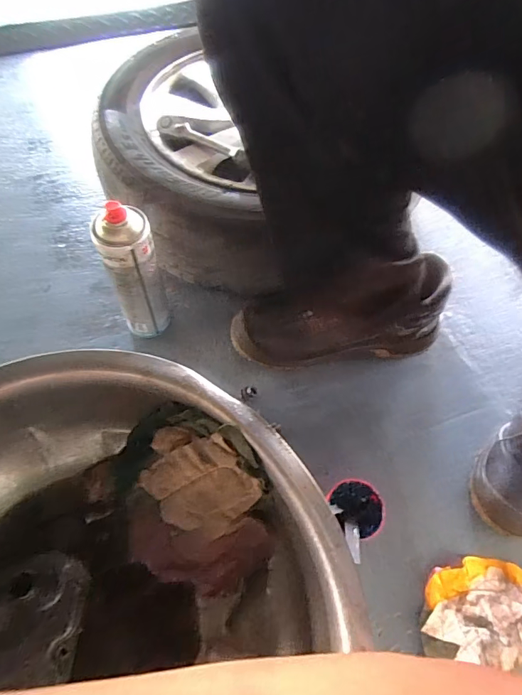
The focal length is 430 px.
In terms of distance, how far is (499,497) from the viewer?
1.717 feet

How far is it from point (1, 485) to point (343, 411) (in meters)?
0.432

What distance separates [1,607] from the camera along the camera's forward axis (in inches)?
17.55

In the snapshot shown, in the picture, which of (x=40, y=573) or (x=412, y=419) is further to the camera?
(x=412, y=419)

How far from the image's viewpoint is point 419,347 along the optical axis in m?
0.640

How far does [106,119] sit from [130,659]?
69.8cm

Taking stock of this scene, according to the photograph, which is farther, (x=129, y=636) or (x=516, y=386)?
(x=516, y=386)

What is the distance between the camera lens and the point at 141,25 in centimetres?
112.5

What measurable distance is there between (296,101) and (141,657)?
53.8cm

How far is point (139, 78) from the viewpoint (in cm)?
72.0

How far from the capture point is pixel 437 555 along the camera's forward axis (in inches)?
20.32

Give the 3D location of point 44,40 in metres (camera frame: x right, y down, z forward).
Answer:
(-0.530, -0.751, 1.050)

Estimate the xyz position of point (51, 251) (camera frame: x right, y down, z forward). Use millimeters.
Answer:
(-361, -165, 740)

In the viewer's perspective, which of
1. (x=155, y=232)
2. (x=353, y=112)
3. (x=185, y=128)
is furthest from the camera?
(x=185, y=128)

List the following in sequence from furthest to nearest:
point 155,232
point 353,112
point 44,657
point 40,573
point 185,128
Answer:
point 185,128
point 155,232
point 40,573
point 44,657
point 353,112

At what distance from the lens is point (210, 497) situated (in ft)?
1.455

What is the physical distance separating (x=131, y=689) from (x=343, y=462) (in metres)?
0.469

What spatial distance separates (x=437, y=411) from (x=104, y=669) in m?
0.502

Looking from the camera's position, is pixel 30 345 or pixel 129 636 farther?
pixel 30 345

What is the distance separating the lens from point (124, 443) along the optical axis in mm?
528

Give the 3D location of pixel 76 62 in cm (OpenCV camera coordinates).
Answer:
(-46.2, -71.3, 107.4)

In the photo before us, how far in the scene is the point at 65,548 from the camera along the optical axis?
485 mm

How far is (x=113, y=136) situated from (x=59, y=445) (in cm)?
43.4
